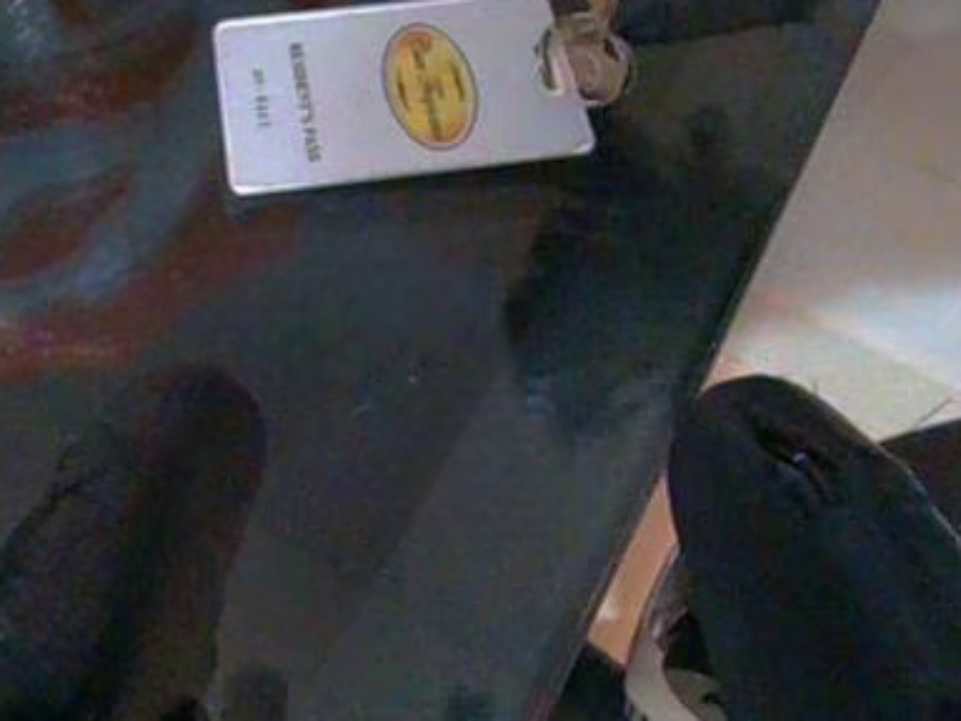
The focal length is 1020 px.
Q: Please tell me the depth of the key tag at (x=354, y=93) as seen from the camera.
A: 24.8 cm.
